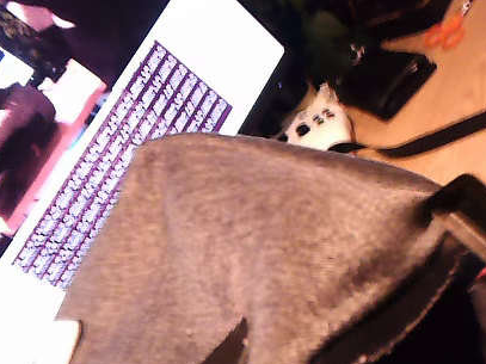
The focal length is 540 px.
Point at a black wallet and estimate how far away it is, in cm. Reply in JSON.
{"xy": [385, 78], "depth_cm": 66.8}
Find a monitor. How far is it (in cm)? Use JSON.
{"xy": [82, 42], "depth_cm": 53.6}
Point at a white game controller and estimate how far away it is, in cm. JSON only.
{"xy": [321, 125], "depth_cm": 67.4}
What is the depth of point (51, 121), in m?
0.525
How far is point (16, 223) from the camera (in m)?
0.514
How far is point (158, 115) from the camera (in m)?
0.583
